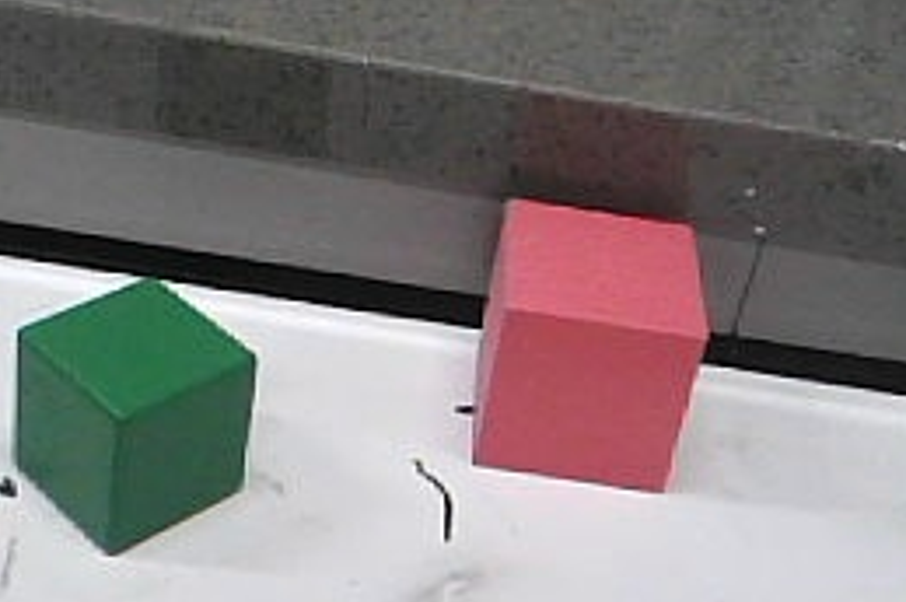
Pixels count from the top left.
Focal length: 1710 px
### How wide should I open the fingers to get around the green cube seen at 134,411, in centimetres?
7.5

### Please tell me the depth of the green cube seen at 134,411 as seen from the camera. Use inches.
17.5

